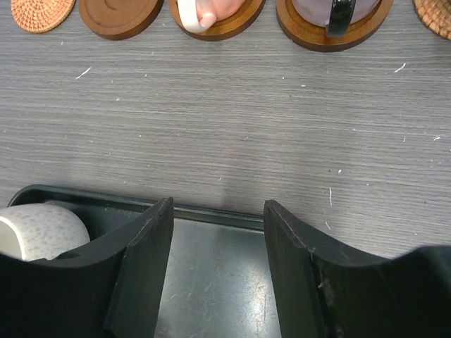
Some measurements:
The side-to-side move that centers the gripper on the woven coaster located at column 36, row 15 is 23 centimetres to the left.
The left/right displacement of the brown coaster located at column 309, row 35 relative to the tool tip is 9 centimetres to the right.
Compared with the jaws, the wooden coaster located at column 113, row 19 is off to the left.
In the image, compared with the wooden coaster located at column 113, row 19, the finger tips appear lower.
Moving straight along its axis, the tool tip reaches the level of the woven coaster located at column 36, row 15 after 30 centimetres.
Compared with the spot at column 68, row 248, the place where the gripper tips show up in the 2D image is higher.
